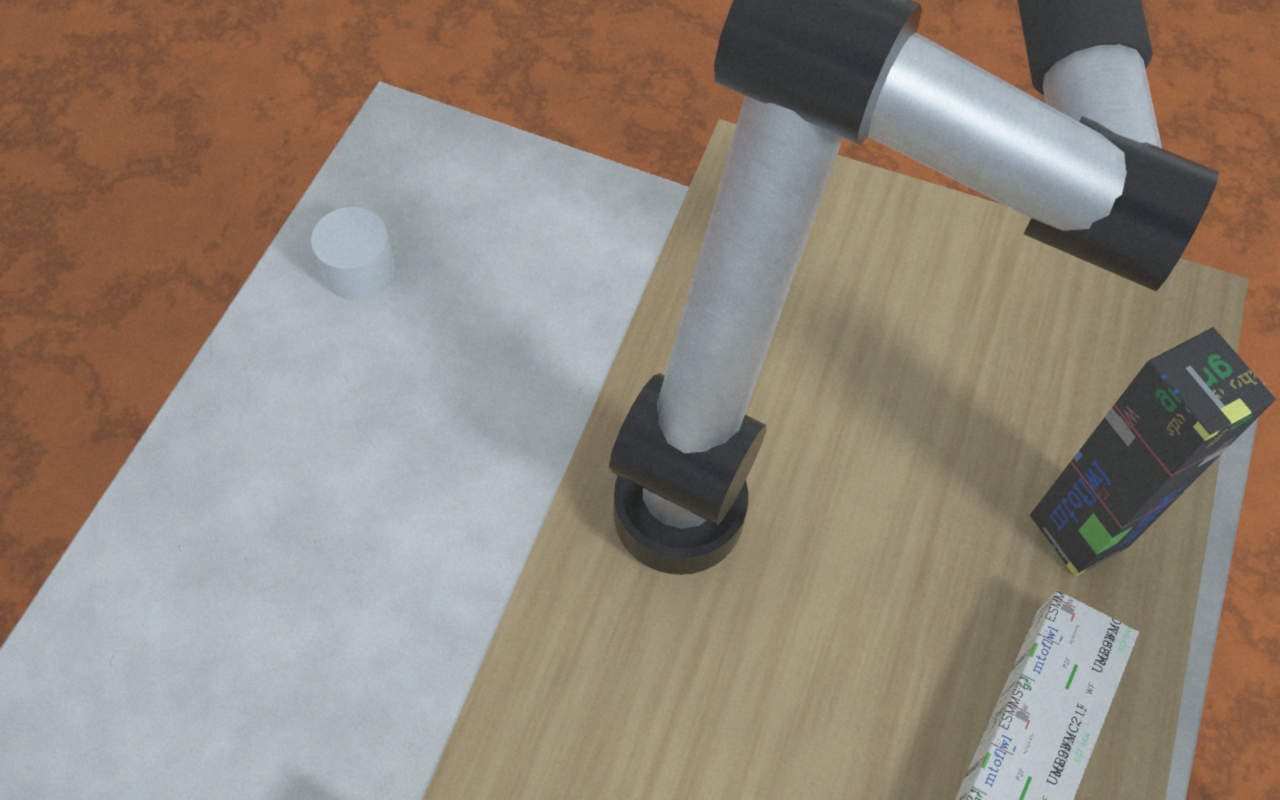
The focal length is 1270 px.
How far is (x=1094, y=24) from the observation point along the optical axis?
1.903ft

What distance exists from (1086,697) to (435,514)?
0.378m

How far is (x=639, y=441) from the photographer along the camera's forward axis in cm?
65.2

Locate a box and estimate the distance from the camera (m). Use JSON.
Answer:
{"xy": [1150, 449], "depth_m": 0.626}

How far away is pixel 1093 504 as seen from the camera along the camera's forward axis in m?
0.694

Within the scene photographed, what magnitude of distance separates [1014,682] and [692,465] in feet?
0.708

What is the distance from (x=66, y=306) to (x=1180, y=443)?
1.657m

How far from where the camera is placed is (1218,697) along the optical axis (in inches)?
63.78

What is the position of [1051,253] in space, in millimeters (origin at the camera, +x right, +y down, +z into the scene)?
(277, -99, 855)

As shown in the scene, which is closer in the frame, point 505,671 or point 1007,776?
point 1007,776

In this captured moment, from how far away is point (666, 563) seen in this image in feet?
2.367

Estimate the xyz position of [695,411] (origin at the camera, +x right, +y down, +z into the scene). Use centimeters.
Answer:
(2.7, 0.6, 62.7)

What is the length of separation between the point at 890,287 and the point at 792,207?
1.025 feet

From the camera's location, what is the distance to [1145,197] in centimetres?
54.9

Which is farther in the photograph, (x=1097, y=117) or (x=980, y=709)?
(x=980, y=709)

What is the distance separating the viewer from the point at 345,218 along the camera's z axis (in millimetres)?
808

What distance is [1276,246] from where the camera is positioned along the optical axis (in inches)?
77.16

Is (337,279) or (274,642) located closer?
(274,642)
